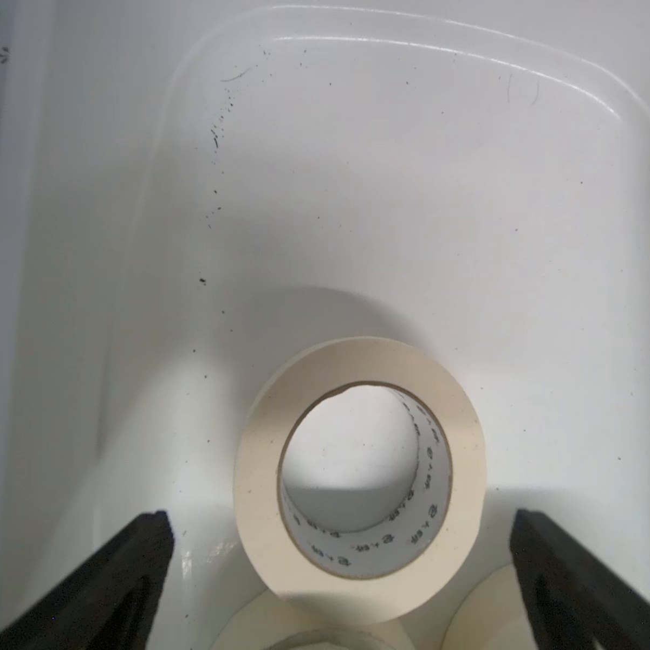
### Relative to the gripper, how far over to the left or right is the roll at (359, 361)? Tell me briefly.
Something like 1.1 centimeters to the right.

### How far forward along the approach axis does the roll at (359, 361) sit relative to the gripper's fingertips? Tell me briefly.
About 7.9 centimeters.

